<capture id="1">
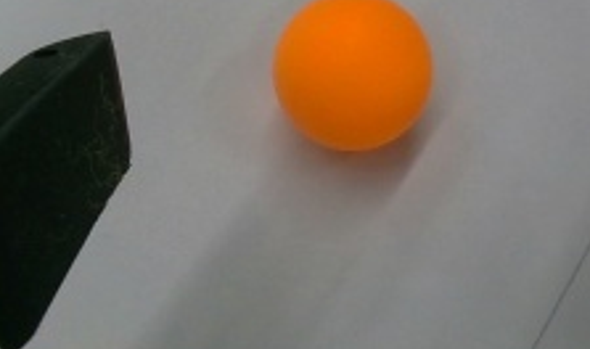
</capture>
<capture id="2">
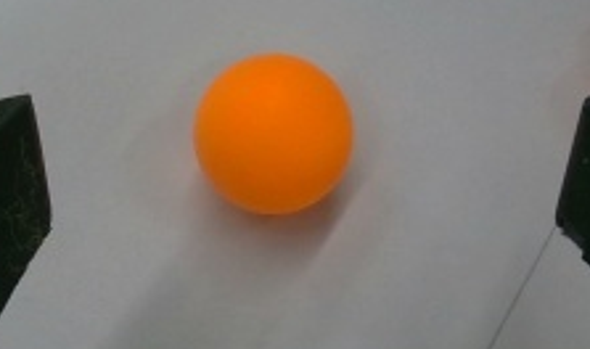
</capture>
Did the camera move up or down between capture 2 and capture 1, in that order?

down

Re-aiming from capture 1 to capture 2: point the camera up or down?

up

